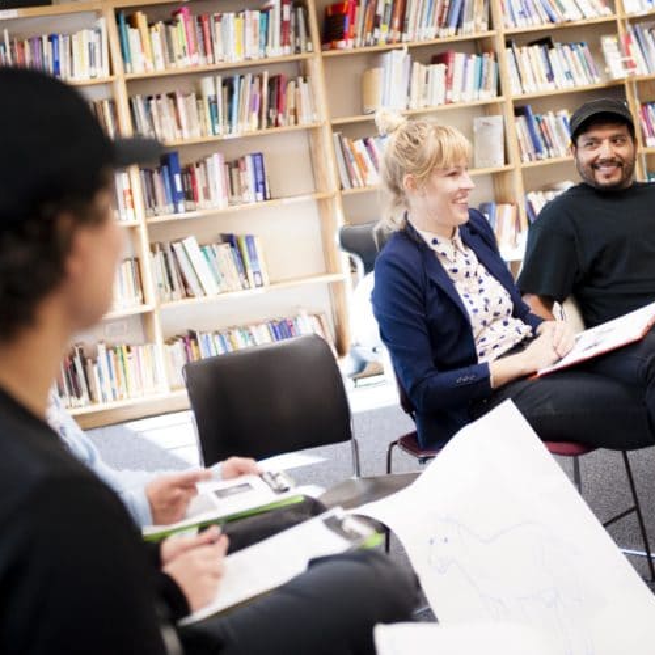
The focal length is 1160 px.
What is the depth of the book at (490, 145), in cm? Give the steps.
Endpoints: (487, 115), (490, 168)
True size ≈ 30.8 cm
Apparent size = √((490 - 487)² + (168 - 115)²) = 53 px
Depth = focal length × true size / apparent size = 1160 × 30.8 / 53 = 674.1 cm
